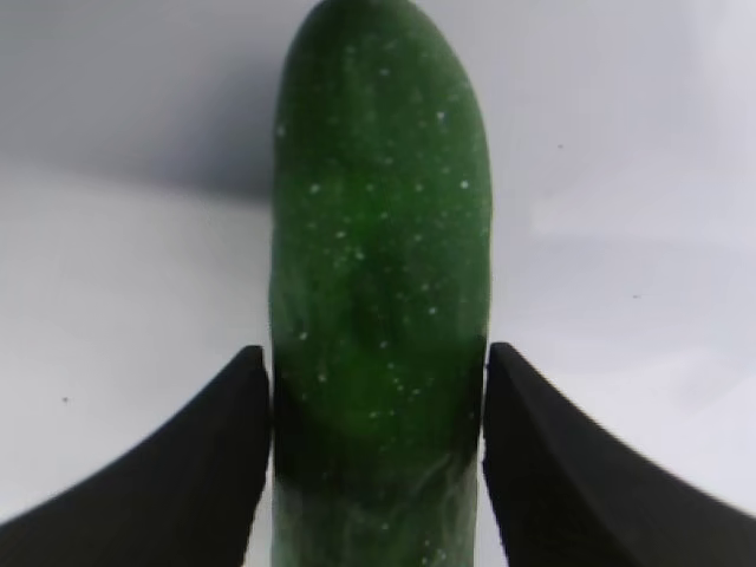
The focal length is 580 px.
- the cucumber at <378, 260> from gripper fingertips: 37 mm
